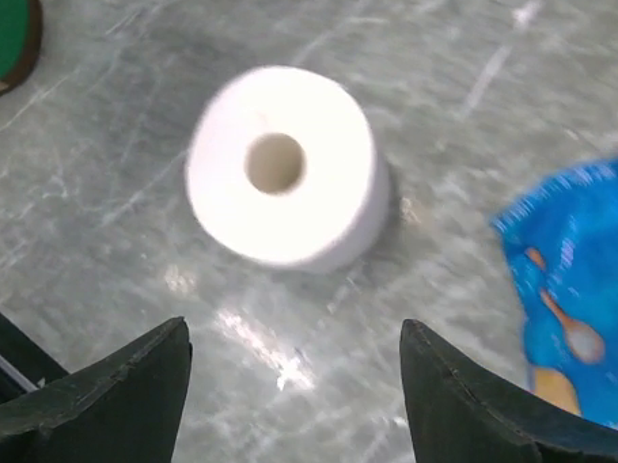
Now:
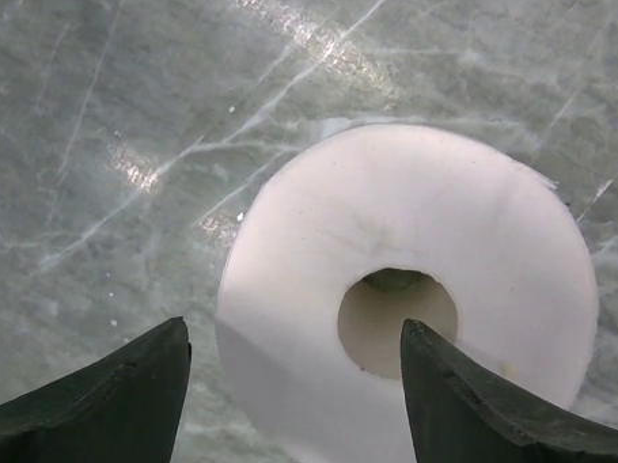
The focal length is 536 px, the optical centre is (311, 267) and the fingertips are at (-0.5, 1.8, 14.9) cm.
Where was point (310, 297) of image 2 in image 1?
[230, 153]
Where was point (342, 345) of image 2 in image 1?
[247, 177]
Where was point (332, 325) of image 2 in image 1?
[241, 166]
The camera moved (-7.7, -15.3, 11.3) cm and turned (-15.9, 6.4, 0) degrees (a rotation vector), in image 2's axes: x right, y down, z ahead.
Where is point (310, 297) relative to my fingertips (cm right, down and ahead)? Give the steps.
Match in image 1: (230, 153)
Lens distortion: small
With the camera's turn undone = (230, 153) rotated by (15.9, -6.4, 0) degrees = (155, -22)
Disparity in y = -22 − 297 = -319 px
Pixels from centre = -22 − 267 = -289 px
Depth = (focal length × move down − pixels from centre × move ahead) ÷ disparity = (536 × (-15.3) − (-289) × 11.3) ÷ (-319) = (-8200.8 − (-3265.7)) ÷ (-319) = -4935.1 ÷ (-319) = 15.5 cm
Right of the camera = (x − centre x) × depth ÷ focal length = (310 − 311) × 15.5 ÷ 536 = 0.0 cm
Down from the camera = (y − centre y) × depth ÷ focal length = (297 − 267) × 15.5 ÷ 536 = 0.9 cm
From the fingertips = (right, down, depth) − fingertips = (0.0, 0.9, 15.5) − (-0.5, 1.8, 14.9) = (0.5, -0.9, 0.6) cm
Between the fingers? maybe
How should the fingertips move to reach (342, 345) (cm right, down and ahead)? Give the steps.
Match in image 1: (247, 177)
Lens distortion: small
With the camera's turn undone = (247, 177) rotated by (15.9, -6.4, 0) degrees = (176, 8)
Disparity in y = 8 − 345 = -337 px
Pixels from centre = 8 − 267 = -259 px
Depth = (focal length × move down − pixels from centre × move ahead) ÷ disparity = (536 × (-15.3) − (-259) × 11.3) ÷ (-337) = (-8200.8 − (-2926.7)) ÷ (-337) = -5274.1 ÷ (-337) = 15.7 cm
Right of the camera = (x − centre x) × depth ÷ focal length = (342 − 311) × 15.7 ÷ 536 = 0.9 cm
Down from the camera = (y − centre y) × depth ÷ focal length = (345 − 267) × 15.7 ÷ 536 = 2.3 cm
From the fingertips = (right, down, depth) − fingertips = (0.9, 2.3, 15.7) − (-0.5, 1.8, 14.9) = (1.4, 0.5, 0.8) cm
Between the fingers? yes
